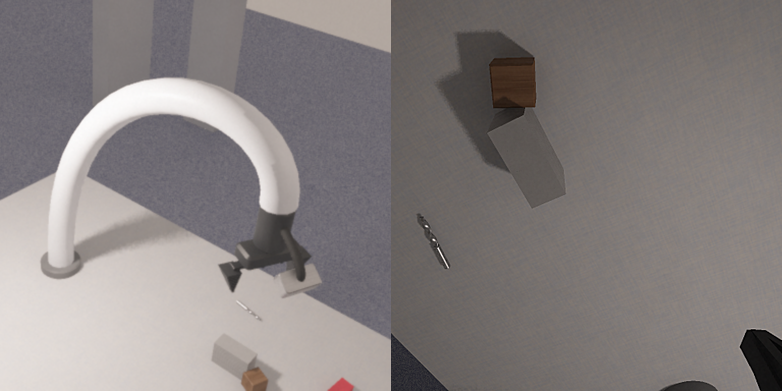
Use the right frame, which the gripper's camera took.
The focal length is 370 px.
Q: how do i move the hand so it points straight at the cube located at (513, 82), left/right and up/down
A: 30 mm to the left, then 14 mm up
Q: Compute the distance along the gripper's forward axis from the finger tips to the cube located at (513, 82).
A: Approximately 232 mm
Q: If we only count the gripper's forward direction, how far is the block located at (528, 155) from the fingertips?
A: Approximately 214 mm
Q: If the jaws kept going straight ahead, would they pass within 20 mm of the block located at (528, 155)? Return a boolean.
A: False
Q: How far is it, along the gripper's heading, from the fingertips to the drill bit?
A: Approximately 260 mm
